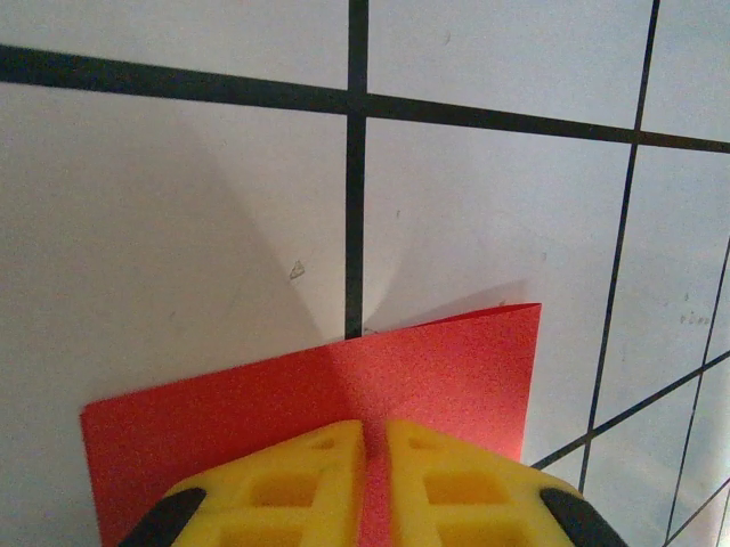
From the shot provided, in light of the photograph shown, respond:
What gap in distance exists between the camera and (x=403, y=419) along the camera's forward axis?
88 millimetres

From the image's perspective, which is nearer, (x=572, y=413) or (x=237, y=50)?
(x=237, y=50)

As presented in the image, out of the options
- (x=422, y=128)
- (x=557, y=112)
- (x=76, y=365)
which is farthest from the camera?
(x=557, y=112)

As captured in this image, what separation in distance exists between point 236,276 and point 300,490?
0.04m

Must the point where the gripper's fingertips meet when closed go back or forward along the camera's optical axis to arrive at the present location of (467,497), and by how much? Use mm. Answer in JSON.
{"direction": "back", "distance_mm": 22}

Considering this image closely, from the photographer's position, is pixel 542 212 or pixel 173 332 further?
pixel 542 212

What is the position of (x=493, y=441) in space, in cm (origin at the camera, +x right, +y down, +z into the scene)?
(3.4, 4.4, 11.9)

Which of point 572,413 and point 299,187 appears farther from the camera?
point 572,413

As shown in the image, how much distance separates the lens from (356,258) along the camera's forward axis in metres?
0.08

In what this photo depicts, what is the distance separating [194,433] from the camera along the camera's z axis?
0.07 metres

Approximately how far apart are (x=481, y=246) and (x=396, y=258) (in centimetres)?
2.5

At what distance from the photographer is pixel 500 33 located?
0.09 meters

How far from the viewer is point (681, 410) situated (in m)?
0.21

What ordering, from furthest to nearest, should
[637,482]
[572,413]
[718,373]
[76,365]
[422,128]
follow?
[718,373] → [637,482] → [572,413] → [422,128] → [76,365]

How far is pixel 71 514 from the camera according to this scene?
0.06 m

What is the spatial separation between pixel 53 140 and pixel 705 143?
0.645ft

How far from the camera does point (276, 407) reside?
7.9cm

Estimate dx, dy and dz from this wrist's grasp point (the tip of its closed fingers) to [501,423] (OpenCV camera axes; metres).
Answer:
(0.035, 0.005, 0.026)

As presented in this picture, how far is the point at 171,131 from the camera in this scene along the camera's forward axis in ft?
0.20

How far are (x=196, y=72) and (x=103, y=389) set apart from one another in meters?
0.05

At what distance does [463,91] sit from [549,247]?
5.0 centimetres

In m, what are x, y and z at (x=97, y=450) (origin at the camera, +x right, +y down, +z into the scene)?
(-0.038, 0.025, 0.064)

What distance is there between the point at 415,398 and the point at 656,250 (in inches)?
4.48

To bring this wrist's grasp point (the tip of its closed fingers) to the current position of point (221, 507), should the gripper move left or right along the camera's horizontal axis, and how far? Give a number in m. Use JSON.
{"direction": "left", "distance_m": 0.020}

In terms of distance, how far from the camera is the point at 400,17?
0.08 metres

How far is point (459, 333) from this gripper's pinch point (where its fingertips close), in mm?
30

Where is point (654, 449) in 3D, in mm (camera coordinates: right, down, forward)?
(128, 76, 197)
